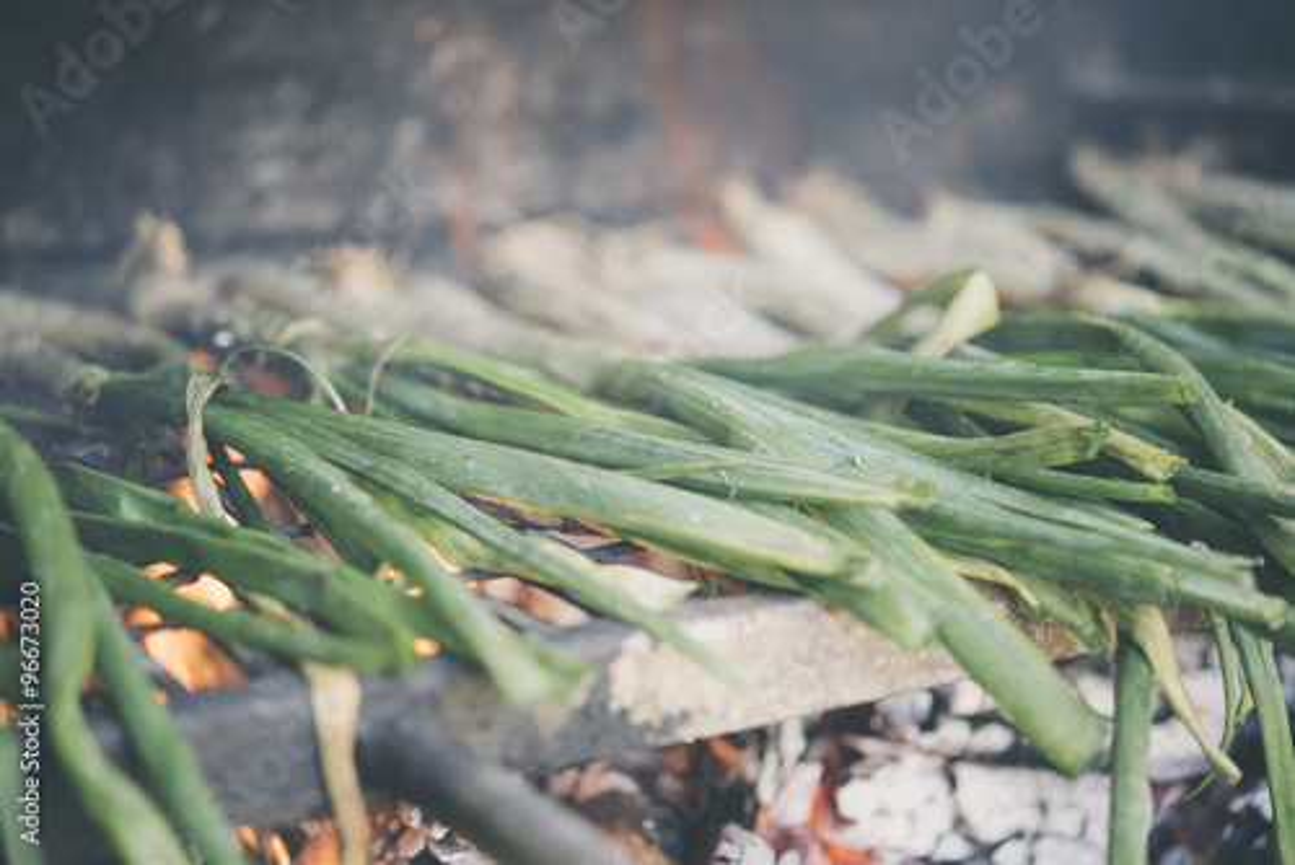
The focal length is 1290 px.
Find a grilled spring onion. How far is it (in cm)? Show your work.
Pixel: (902, 563)
Edge pixels: (628, 361), (1099, 749)
Span in the image = √((1099 - 628)² + (749 - 361)²) = 610 px
Real span ≈ 19.0 cm
Depth = focal length · real span / span in the image = 1290 · 19.0 / 610 = 40.2 cm
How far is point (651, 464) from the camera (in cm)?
45.3
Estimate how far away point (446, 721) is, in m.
0.365
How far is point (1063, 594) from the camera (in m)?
0.427
